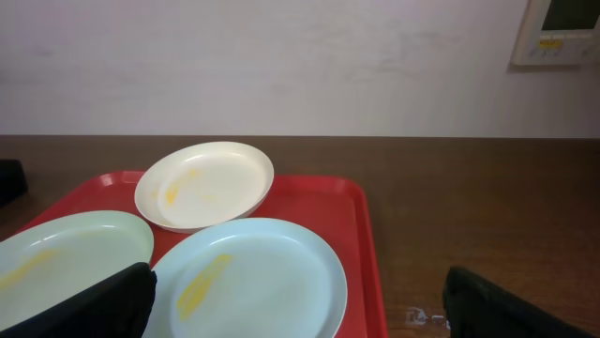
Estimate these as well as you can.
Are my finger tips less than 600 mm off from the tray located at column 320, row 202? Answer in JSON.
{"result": true}

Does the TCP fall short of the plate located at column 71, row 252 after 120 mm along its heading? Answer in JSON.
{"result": true}

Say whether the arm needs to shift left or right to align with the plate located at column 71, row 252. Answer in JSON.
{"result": "left"}

